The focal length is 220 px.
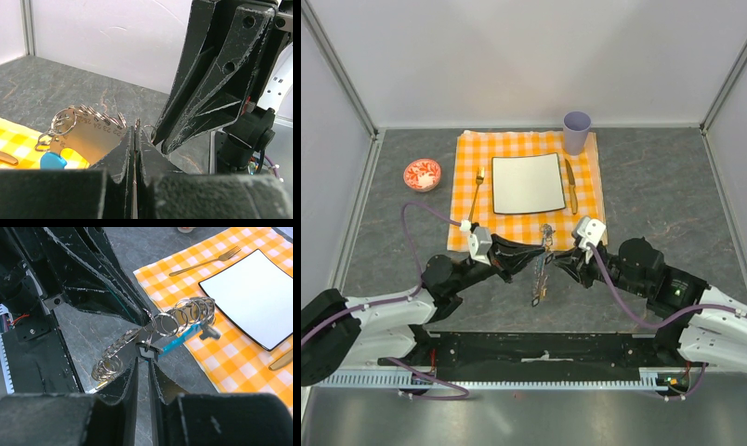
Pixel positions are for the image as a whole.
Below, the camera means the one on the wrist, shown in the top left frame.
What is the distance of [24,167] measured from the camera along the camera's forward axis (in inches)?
14.97

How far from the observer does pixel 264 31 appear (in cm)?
13.8

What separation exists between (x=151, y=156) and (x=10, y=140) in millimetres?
432

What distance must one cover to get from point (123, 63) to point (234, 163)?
0.492m

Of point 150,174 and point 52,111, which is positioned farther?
point 52,111

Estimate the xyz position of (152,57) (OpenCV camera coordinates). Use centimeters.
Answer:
(2.1, -17.7, 73.5)

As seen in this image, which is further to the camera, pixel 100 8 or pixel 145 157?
pixel 100 8

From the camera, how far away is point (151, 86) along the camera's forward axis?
0.786 meters

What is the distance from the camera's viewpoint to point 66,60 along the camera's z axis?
2.711ft

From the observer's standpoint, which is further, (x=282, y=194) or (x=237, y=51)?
(x=237, y=51)

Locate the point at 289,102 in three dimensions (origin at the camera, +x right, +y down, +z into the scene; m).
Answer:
(0.456, -0.023, 0.703)

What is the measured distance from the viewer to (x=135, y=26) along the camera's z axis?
0.701 m

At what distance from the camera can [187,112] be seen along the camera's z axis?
0.558 feet

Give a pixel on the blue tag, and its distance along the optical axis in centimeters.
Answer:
(52, 160), 18.0 centimeters

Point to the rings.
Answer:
(98, 116)

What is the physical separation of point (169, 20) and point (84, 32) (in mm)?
305

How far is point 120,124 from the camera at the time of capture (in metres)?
0.158

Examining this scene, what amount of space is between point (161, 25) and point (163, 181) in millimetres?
705

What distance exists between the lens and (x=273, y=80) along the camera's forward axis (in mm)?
411
